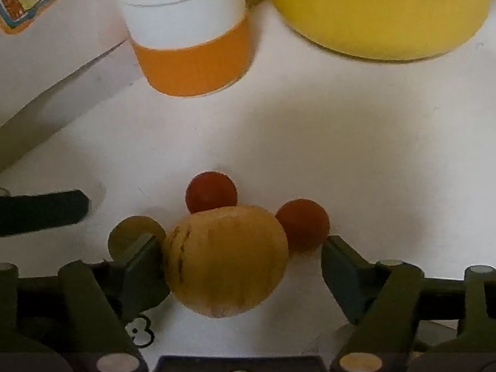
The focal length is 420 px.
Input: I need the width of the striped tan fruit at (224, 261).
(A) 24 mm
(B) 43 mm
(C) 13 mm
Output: B
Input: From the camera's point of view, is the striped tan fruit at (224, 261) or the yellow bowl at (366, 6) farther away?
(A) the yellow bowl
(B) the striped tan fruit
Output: A
